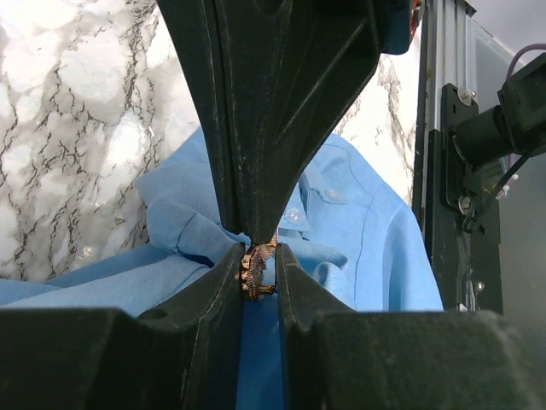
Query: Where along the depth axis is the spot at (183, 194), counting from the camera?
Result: Looks like 18.9 centimetres.
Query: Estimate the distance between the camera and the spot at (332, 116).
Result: Roughly 11.9 centimetres.
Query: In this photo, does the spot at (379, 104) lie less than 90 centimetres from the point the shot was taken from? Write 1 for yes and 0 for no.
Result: 1
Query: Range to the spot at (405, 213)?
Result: 33.7 centimetres.
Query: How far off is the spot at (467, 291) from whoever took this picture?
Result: It's about 38.1 centimetres away.
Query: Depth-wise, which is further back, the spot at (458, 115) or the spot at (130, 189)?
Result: Probably the spot at (458, 115).
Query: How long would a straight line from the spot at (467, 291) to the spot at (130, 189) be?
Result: approx 37.0 centimetres
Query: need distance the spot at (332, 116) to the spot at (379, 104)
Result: I'd say 31.5 centimetres.
